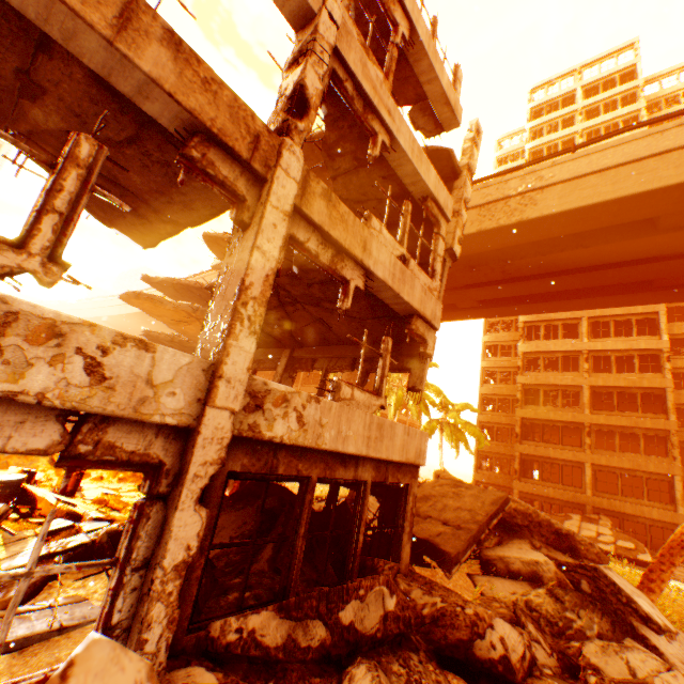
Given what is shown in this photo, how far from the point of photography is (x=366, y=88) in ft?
19.7

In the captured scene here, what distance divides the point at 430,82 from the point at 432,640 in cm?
1131

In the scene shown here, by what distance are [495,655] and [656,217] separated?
1992 cm

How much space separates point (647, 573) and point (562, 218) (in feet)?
48.1

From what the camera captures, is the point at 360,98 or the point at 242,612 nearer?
the point at 242,612

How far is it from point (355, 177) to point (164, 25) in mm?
5345

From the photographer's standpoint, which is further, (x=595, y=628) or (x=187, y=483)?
(x=595, y=628)

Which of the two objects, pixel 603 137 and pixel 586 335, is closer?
pixel 603 137

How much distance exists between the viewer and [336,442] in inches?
196

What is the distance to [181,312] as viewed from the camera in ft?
38.3

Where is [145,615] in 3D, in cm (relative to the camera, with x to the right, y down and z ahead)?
(-166, 231, 289)

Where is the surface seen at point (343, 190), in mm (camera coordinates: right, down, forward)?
(41, -3821, 8641)

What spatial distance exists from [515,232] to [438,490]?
14238mm

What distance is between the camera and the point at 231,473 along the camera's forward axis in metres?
3.85

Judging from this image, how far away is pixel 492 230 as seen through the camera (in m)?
18.3

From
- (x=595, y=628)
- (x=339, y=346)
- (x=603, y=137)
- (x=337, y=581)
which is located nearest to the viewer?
(x=337, y=581)

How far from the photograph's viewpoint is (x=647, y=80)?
3778 centimetres

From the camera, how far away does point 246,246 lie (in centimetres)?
400

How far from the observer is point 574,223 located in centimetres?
1678

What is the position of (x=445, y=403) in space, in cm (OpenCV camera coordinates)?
(788, 470, 2614)

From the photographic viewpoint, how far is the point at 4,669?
3529mm

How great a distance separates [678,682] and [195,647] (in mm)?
4485

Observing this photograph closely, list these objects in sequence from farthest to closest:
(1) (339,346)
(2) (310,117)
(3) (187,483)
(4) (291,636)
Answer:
(1) (339,346) → (2) (310,117) → (4) (291,636) → (3) (187,483)
